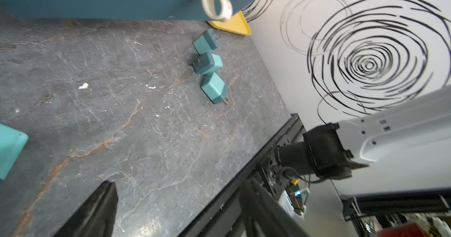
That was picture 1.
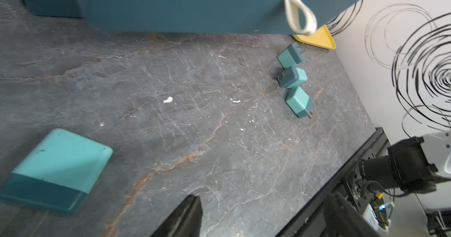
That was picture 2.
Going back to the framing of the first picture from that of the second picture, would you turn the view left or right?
right
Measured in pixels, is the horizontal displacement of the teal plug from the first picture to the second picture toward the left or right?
right
